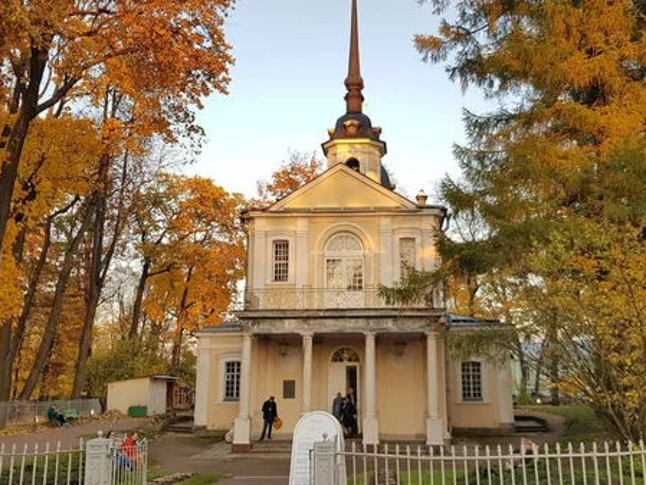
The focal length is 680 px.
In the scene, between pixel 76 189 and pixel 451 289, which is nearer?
pixel 451 289

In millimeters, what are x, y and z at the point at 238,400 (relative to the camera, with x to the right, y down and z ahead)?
(-3103, 5807, 25170)

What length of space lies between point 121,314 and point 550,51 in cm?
4202

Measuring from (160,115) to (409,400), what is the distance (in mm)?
12437

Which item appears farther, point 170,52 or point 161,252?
point 161,252

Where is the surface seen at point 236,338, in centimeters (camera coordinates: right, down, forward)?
(-323, 362, 2579)

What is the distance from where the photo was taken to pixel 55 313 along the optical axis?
27690 millimetres

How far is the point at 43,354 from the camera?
1103 inches

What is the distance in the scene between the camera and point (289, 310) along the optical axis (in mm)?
21390

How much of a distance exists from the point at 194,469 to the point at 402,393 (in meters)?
8.42

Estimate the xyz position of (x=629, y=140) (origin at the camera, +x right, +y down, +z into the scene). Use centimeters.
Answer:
(561, -187, 1221)

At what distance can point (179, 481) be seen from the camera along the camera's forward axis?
42.3 feet

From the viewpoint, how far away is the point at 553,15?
14.6 metres

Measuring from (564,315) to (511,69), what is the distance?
21.5ft

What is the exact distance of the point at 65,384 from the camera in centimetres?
4272

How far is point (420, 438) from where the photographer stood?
70.8 feet

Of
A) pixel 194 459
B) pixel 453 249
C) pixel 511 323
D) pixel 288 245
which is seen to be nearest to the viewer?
pixel 511 323

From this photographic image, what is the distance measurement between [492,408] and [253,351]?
28.6ft

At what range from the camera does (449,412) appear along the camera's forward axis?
2348 cm

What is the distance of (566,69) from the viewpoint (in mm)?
14421

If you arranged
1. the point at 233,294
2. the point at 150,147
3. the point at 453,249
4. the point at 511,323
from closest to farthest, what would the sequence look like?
the point at 511,323
the point at 453,249
the point at 150,147
the point at 233,294

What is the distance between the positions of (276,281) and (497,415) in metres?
9.14

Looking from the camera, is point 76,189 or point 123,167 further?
point 123,167
